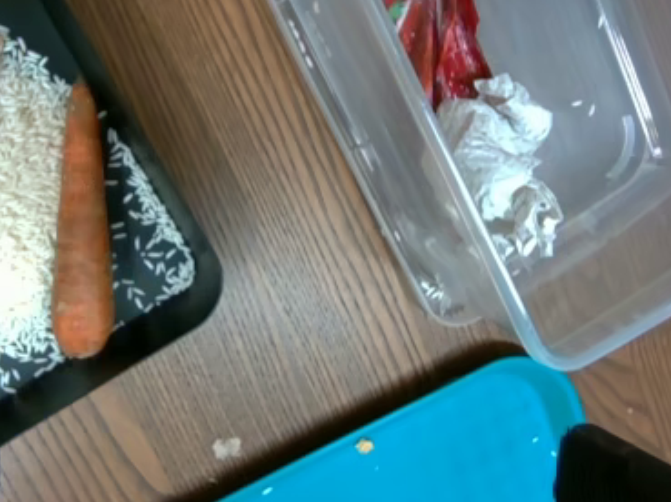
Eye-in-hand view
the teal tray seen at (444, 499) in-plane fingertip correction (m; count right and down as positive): 0.10, 0.23
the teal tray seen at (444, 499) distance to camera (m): 0.35
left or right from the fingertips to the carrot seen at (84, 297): left
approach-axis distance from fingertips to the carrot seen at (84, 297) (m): 0.15
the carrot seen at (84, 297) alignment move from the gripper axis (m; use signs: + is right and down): -0.09, 0.07
